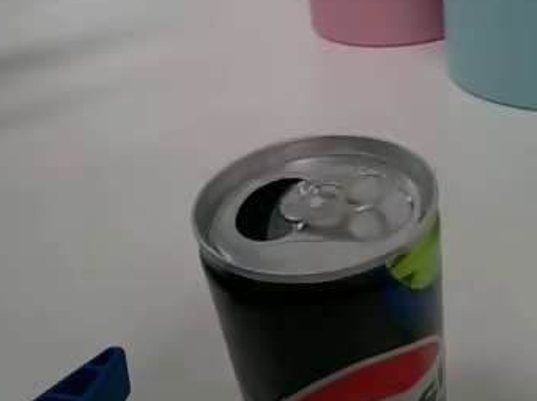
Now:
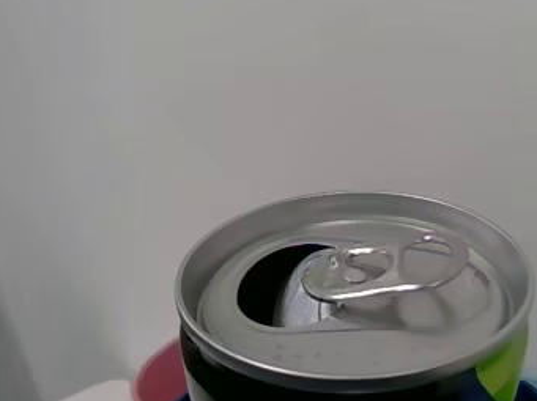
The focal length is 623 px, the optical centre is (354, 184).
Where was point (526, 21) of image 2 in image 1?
out of view
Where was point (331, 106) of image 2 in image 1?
out of view
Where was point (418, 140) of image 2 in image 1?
out of view
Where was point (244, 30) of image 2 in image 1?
out of view
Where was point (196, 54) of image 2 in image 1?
out of view
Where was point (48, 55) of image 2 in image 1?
out of view
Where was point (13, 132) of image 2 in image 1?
out of view
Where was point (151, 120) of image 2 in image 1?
out of view
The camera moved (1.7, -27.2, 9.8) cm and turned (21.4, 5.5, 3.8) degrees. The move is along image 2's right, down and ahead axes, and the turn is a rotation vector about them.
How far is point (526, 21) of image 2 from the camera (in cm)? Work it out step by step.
In image 1: out of view, so can't triangulate
Depth: about 33.0 cm
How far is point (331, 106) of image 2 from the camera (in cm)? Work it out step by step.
In image 1: out of view, so can't triangulate
Depth: about 44.8 cm
